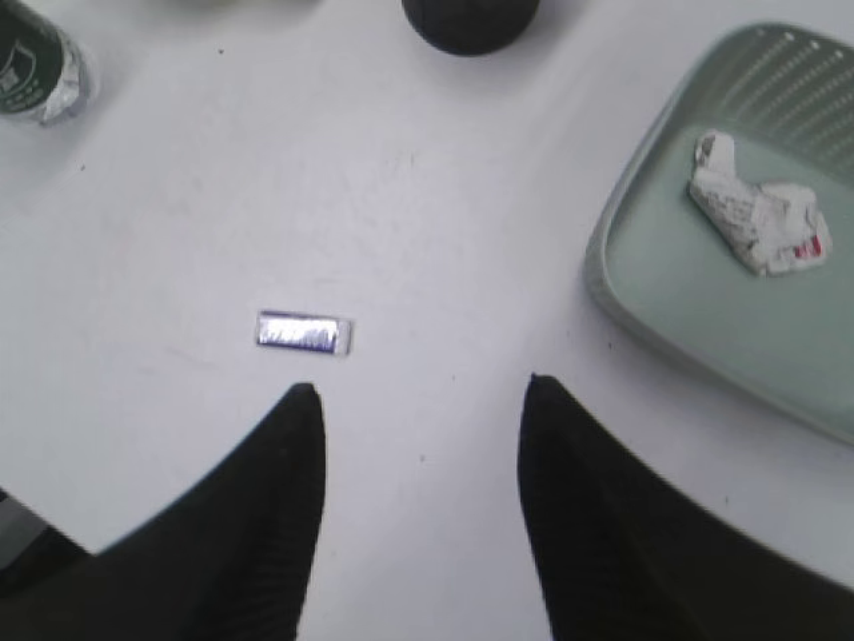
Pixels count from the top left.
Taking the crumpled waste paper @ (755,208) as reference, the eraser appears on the left side in the photo.
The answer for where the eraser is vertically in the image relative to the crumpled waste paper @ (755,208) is down.
